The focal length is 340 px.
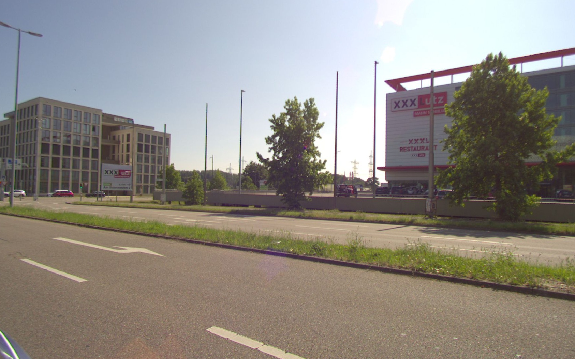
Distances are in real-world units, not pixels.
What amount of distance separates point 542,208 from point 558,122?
8363 millimetres

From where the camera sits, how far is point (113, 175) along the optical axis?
183 ft

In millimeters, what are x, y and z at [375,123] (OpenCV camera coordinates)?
(8412, -5206, 32780)

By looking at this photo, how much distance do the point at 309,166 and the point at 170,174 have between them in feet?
159

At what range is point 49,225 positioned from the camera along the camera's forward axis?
46.2ft

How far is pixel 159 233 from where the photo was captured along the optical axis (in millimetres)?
10507

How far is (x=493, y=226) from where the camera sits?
55.6ft

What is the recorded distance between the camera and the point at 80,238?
1010 centimetres

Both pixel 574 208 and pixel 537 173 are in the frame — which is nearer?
pixel 537 173

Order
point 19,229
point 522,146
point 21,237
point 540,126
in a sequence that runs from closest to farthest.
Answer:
point 21,237, point 19,229, point 540,126, point 522,146

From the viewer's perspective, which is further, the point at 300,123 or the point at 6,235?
the point at 300,123

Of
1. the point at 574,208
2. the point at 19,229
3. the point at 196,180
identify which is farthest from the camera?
the point at 196,180

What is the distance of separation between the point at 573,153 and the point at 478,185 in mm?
5439

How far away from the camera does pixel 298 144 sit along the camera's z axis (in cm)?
2962

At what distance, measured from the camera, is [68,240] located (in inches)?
383

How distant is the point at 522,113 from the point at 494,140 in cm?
186

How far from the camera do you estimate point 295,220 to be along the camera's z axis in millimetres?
21655

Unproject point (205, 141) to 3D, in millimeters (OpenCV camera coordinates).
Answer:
(-9133, -4118, 37822)

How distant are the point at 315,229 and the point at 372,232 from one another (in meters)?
2.43

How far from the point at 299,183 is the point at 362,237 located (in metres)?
18.9

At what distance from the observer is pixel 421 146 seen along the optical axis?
80.6m

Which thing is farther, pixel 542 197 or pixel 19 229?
pixel 542 197

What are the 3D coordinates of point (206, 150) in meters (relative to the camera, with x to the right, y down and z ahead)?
(-9.13, -3.20, 37.87)
